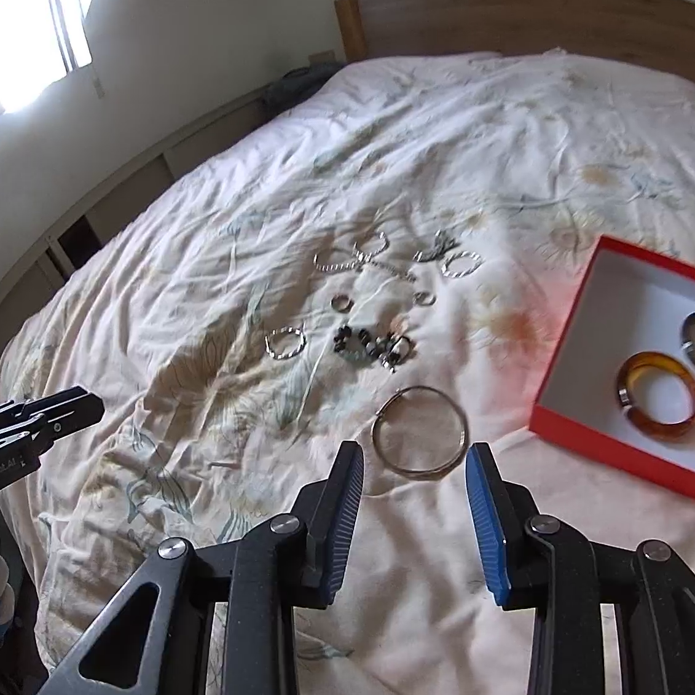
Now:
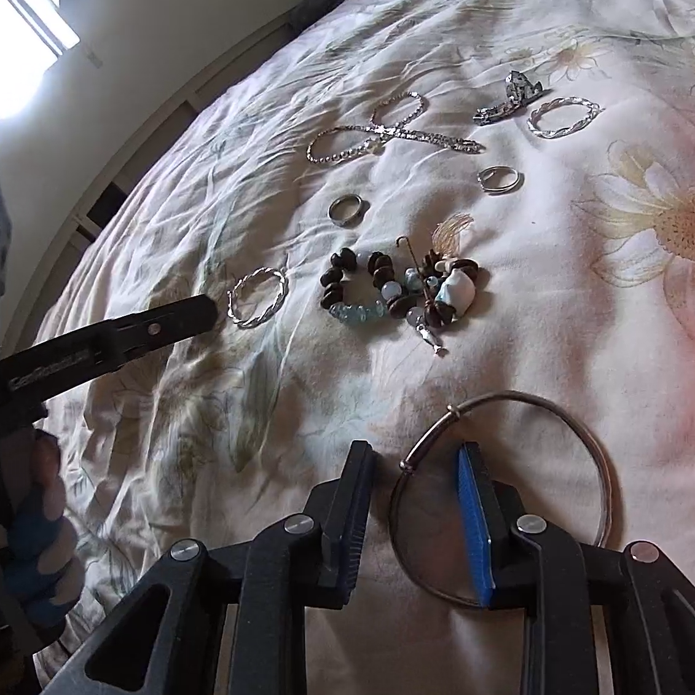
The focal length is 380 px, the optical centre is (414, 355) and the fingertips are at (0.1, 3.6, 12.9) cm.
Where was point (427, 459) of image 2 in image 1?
[387, 412]
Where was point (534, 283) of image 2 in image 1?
[434, 347]
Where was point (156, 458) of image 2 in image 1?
[211, 428]
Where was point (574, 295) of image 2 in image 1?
[451, 352]
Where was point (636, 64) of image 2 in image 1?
[509, 232]
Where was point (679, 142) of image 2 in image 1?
[514, 283]
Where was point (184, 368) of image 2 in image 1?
[235, 377]
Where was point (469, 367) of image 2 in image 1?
[405, 376]
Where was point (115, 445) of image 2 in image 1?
[172, 420]
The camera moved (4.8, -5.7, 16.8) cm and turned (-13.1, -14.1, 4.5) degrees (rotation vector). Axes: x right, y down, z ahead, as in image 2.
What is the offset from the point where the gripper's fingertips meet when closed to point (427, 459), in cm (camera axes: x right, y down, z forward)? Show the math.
Same point in image 1: (387, 412)
Lens distortion: small
Corrected for the turn = (387, 412) rotated by (13.1, 14.1, -4.5) degrees = (483, 323)
Shift in y = 323 - 459 = -136 px
Pixels from centre = 323 - 355 = -32 px
Depth = (focal length * move down - pixels from centre * move ahead) / shift = (380 * (-5.7) - (-32) * 16.8) / (-136) = (-2166 - (-537.6)) / (-136) = -1628.4 / (-136) = 12.0 cm
Right of the camera = (x - centre x) * depth / focal length = (427 - 414) * 12.0 / 380 = 0.4 cm
Down from the camera = (y - centre y) * depth / focal length = (459 - 355) * 12.0 / 380 = 3.3 cm
Offset = (right, down, depth) - fingertips = (0.4, 3.3, 12.0) - (0.1, 3.6, 12.9) = (0.3, -0.3, -0.9) cm
Would the fingertips close on that exact spot? yes
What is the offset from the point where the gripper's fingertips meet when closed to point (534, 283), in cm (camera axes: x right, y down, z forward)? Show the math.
Same point in image 1: (434, 347)
Lens distortion: small
Corrected for the turn = (434, 347) rotated by (13.1, 14.1, -4.5) degrees = (529, 250)
Shift in y = 250 - 283 = -33 px
Pixels from centre = 250 - 355 = -105 px
Depth = (focal length * move down - pixels from centre * move ahead) / shift = (380 * (-5.7) - (-105) * 16.8) / (-33) = (-2166 - (-1764)) / (-33) = -402 / (-33) = 12.2 cm
Right of the camera ~ 4.0 cm
Down from the camera ~ -2.5 cm
Offset = (right, down, depth) - fingertips = (4.0, -2.5, 12.2) - (0.1, 3.6, 12.9) = (3.9, -6.1, -0.7) cm
Would the fingertips close on that exact spot? no
